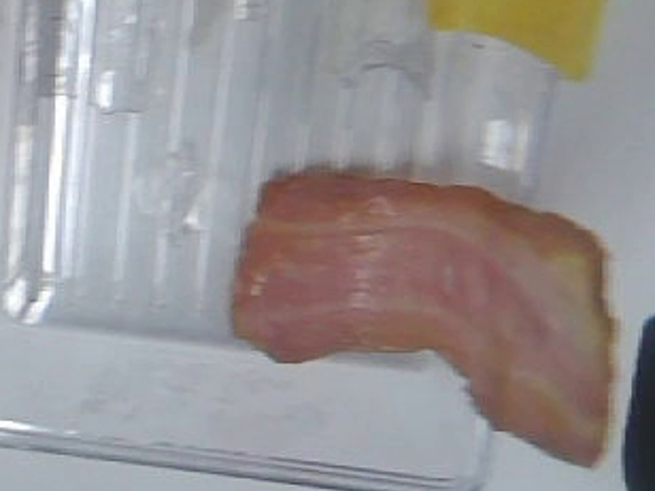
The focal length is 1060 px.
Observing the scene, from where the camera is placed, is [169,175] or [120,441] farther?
[120,441]

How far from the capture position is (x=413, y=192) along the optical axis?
26.8cm

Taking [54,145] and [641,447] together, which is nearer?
[641,447]

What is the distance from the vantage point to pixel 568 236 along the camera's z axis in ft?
0.73

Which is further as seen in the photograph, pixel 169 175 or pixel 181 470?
pixel 181 470

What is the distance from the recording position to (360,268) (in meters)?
0.27

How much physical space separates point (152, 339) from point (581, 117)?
12.6 cm

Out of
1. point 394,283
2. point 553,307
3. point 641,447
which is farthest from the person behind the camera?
point 394,283

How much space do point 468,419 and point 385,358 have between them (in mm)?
28

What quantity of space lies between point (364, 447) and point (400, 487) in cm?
1.5

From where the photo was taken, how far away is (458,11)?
0.814 feet

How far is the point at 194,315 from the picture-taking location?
0.29 metres

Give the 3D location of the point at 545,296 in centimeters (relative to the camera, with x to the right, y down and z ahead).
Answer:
(4.4, 1.0, 22.5)

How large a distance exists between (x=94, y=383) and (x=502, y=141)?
12.8 cm

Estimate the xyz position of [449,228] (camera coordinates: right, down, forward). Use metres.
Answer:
(0.028, -0.004, 0.253)

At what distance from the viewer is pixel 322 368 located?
0.29 metres

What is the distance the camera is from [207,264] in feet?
0.93

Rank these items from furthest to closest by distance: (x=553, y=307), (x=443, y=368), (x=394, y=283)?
(x=443, y=368) > (x=394, y=283) > (x=553, y=307)

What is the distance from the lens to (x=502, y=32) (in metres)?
0.23

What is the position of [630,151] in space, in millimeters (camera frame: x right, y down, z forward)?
(75, -24, 277)

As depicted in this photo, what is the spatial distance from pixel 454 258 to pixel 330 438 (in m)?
0.08

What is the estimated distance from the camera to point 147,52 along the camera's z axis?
0.876ft

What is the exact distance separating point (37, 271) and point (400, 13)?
119 millimetres
